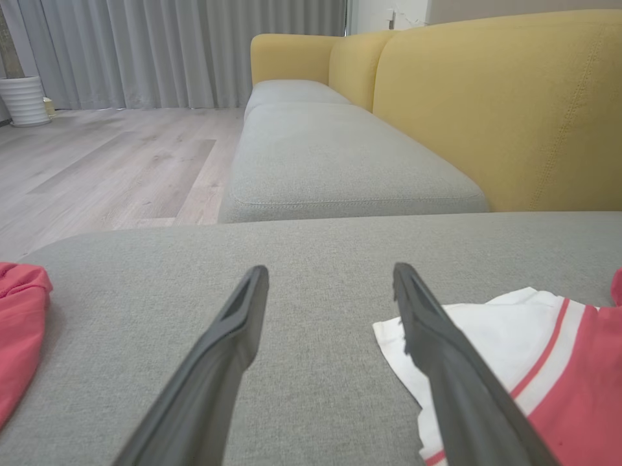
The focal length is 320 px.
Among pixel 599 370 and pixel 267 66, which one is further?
pixel 267 66

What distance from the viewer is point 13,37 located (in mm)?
2804

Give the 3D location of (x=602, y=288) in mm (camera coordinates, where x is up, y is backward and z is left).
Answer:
(-55, -291, -293)

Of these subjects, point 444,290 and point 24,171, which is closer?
point 444,290

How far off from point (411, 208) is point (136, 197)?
1269 millimetres

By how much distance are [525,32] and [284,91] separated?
1470 mm

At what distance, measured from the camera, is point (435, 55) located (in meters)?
0.953

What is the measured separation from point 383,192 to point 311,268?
1.120 feet

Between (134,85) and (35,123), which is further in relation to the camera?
(134,85)

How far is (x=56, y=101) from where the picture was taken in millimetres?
3325

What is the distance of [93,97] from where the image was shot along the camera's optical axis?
11.026 ft

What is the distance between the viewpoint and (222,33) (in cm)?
323.1

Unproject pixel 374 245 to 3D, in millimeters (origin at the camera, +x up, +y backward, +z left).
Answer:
(-15, -371, -76)

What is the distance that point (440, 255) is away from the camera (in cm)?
34.5

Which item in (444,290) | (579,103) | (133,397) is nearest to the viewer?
(133,397)

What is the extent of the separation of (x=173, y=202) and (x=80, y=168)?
778 mm

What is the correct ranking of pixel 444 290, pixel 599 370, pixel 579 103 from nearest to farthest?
pixel 599 370
pixel 444 290
pixel 579 103

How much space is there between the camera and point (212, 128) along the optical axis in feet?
8.633

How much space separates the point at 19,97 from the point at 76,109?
83.0cm

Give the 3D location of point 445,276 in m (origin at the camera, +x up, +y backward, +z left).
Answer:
(-0.044, -0.309, -0.135)

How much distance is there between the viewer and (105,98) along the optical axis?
11.070ft

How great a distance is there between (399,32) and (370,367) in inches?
60.98

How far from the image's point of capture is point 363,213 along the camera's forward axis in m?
0.607
